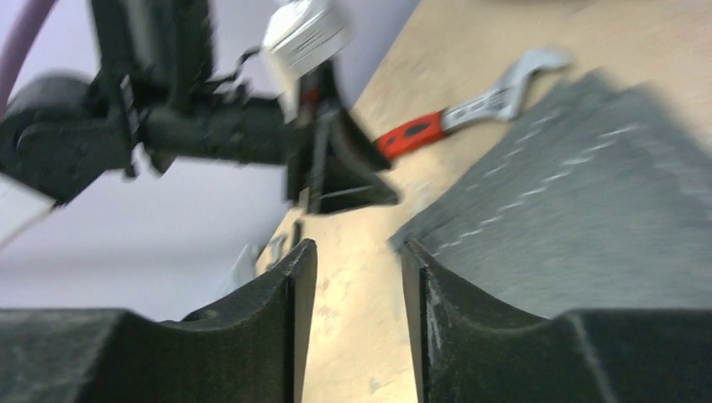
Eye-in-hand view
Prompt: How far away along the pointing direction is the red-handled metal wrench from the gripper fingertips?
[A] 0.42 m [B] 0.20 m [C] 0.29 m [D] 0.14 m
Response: B

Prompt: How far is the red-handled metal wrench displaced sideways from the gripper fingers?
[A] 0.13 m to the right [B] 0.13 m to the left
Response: A

